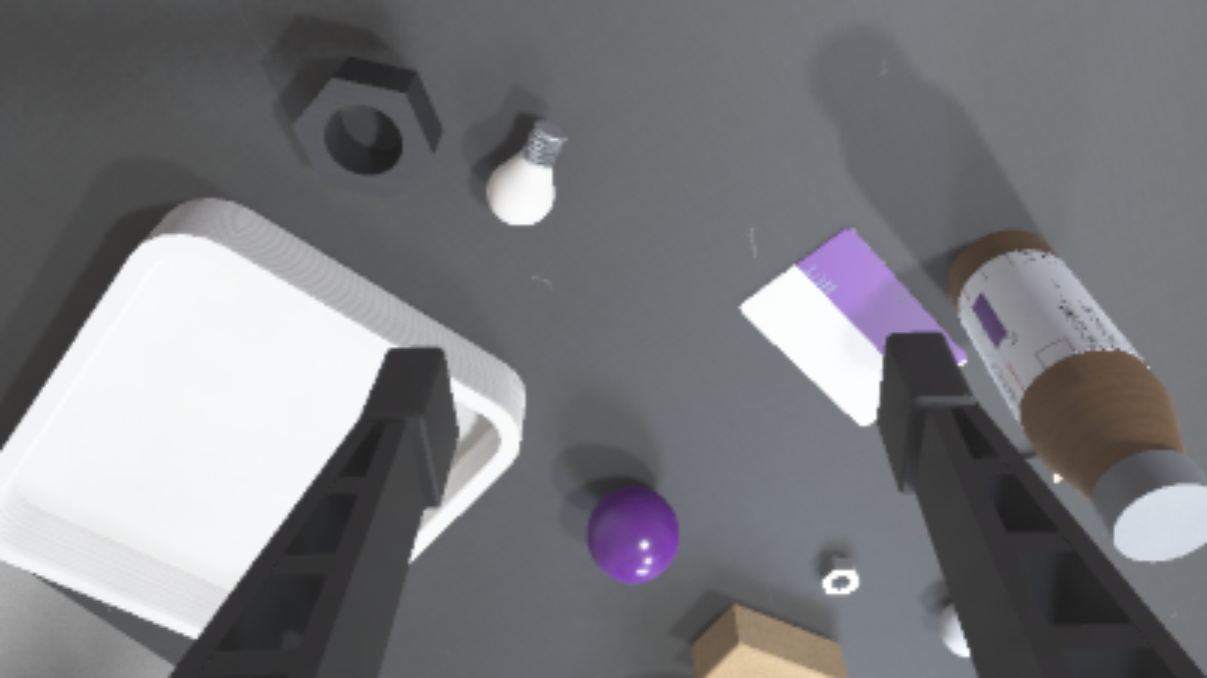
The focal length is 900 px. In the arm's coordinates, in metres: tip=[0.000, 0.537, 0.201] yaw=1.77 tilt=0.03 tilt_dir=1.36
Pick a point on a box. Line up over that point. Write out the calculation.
Box: pixel (767, 664)
Going straight down, the gripper lands at: (638, 8)
Error right in the picture ≈ 0.048 m
Error up in the picture ≈ -0.313 m
Picture right, in the arm's axes = (cos(yaw), sin(yaw)) = (cos(1.77), sin(1.77)) = (-0.198, 0.980)
Picture up, in the arm's axes = (-sin(yaw), cos(yaw)) = (-0.980, -0.198)
Move = error right · picture right + error up · picture up = 0.048 · (-0.198, 0.980) + (-0.313) · (-0.980, -0.198) = (0.297, 0.109) m
Goal = tip + move = (0.000, 0.537) + (0.297, 0.109) = (0.297, 0.646) m
Distance to move = √(0.297² + 0.109²) = 0.316 m
Lined up already (within 0.02 m)? 0.316 ≥ 0.02, so no
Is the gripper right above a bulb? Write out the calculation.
Bulb: pixel (526, 178)
Going straight down, the gripper lands at: (638, 8)
Error right in the picture ≈ -0.040 m
Error up in the picture ≈ -0.050 m
Picture right, in the arm's axes = (cos(yaw), sin(yaw)) = (cos(1.77), sin(1.77)) = (-0.198, 0.980)
Picture up, in the arm's axes = (-sin(yaw), cos(yaw)) = (-0.980, -0.198)
Move = error right · picture right + error up · picture up = -0.040 · (-0.198, 0.980) + (-0.050) · (-0.980, -0.198) = (0.057, -0.029) m
Goal = tip + move = (0.000, 0.537) + (0.057, -0.029) = (0.057, 0.508) m
Distance to move = √(0.057² + (-0.029)²) = 0.064 m
Lined up (within 0.02 m)? 0.064 ≥ 0.02, so no
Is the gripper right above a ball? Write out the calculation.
Ball: pixel (632, 535)
Going straight down, the gripper lands at: (638, 8)
Error right in the picture ≈ -0.012 m
Error up in the picture ≈ -0.207 m
Picture right, in the arm's axes = (cos(yaw), sin(yaw)) = (cos(1.77), sin(1.77)) = (-0.198, 0.980)
Picture up, in the arm's axes = (-sin(yaw), cos(yaw)) = (-0.980, -0.198)
Move = error right · picture right + error up · picture up = -0.012 · (-0.198, 0.980) + (-0.207) · (-0.980, -0.198) = (0.205, 0.029) m
Goal = tip + move = (0.000, 0.537) + (0.205, 0.029) = (0.205, 0.566) m
Distance to move = √(0.205² + 0.029²) = 0.207 m
Lined up (within 0.02 m)? 0.207 ≥ 0.02, so no
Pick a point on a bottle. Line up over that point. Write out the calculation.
Bottle: pixel (1082, 394)
Going straight down, the gripper lands at: (638, 8)
Error right in the picture ≈ 0.126 m
Error up in the picture ≈ -0.095 m
Picture right, in the arm's axes = (cos(yaw), sin(yaw)) = (cos(1.77), sin(1.77)) = (-0.198, 0.980)
Picture up, in the arm's axes = (-sin(yaw), cos(yaw)) = (-0.980, -0.198)
Move = error right · picture right + error up · picture up = 0.126 · (-0.198, 0.980) + (-0.095) · (-0.980, -0.198) = (0.068, 0.142) m
Goal = tip + move = (0.000, 0.537) + (0.068, 0.142) = (0.068, 0.679) m
Distance to move = √(0.068² + 0.142²) = 0.157 m
Lined up already (within 0.02 m)? 0.157 ≥ 0.02, so no
